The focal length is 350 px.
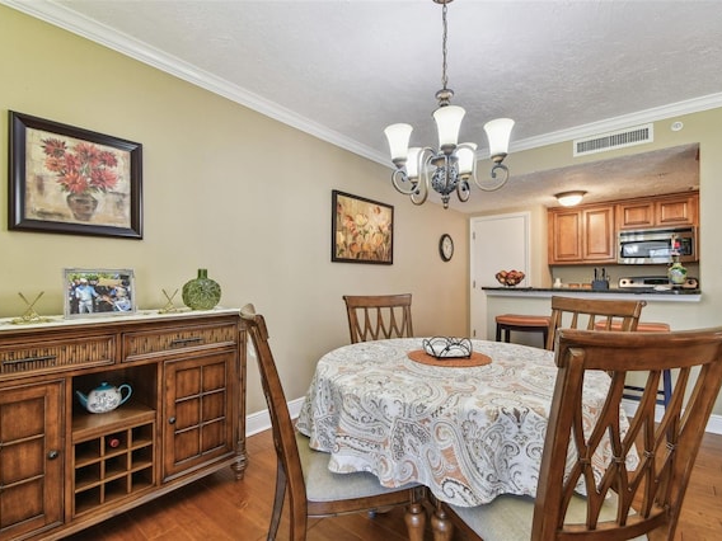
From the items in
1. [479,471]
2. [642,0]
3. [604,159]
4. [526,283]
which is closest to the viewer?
[479,471]

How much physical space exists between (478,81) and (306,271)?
6.15 ft

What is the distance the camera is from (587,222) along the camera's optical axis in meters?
4.87

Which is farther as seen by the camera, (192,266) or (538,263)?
(538,263)

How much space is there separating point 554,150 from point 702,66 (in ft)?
3.66

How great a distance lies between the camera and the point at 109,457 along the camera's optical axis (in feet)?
4.95

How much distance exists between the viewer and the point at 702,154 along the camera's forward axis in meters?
2.65

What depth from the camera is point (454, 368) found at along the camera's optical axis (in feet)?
4.68

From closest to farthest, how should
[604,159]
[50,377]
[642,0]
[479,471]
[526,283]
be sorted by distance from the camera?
[479,471]
[50,377]
[642,0]
[604,159]
[526,283]

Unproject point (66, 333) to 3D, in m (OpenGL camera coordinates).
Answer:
(-1.18, -0.25, -1.39)

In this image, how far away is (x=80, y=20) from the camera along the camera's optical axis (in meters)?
1.77

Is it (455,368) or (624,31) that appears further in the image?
(624,31)

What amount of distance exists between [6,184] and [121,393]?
1.10 m

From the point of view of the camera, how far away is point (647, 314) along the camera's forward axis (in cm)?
288

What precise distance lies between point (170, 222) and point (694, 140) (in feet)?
12.5

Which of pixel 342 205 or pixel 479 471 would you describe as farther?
pixel 342 205

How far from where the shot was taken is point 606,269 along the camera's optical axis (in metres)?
4.99

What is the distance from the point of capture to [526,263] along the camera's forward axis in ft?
15.7

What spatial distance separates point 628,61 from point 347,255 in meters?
2.39

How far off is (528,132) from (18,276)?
3694 mm

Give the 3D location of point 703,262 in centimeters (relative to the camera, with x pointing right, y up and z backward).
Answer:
(260, 6, -265)

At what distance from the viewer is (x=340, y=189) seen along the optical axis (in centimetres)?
325

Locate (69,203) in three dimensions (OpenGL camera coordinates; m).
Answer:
(-1.47, 0.34, -1.75)
